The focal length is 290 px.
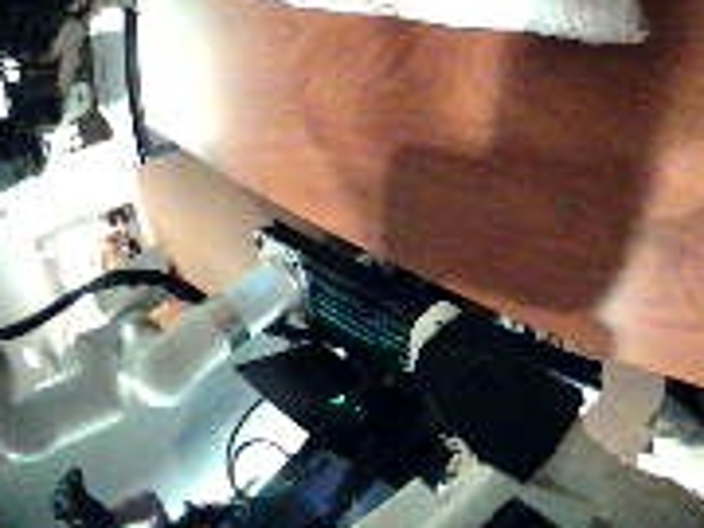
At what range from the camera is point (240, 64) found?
298mm

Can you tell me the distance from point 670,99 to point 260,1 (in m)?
0.368

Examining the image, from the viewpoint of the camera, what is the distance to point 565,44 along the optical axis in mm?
104

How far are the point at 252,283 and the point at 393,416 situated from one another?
1.068 feet

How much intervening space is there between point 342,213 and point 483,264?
0.491ft

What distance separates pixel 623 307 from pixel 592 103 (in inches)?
5.87

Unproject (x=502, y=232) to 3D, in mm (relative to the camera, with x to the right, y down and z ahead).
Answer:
(109, -20, 196)

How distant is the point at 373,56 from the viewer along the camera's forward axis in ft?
0.615

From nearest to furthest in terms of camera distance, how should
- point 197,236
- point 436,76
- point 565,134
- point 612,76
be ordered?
point 612,76 < point 565,134 < point 436,76 < point 197,236

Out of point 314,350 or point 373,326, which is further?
point 314,350

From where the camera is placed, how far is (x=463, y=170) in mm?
191

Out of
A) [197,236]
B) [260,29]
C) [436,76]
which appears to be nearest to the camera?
[436,76]

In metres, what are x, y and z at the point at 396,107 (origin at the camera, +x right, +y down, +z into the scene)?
(0.030, -0.116, 0.198)

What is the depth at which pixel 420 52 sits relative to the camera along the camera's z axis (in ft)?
0.534

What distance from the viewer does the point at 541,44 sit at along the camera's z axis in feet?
0.368

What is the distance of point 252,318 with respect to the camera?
0.491 m

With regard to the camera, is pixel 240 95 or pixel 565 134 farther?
pixel 240 95

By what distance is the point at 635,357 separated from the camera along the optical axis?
170 millimetres

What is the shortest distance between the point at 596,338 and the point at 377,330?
0.326m

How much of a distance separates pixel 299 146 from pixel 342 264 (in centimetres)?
22.5

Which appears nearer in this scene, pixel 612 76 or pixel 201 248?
pixel 612 76

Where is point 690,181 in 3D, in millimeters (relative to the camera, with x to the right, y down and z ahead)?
(190, -35, 92)

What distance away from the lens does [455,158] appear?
190 millimetres
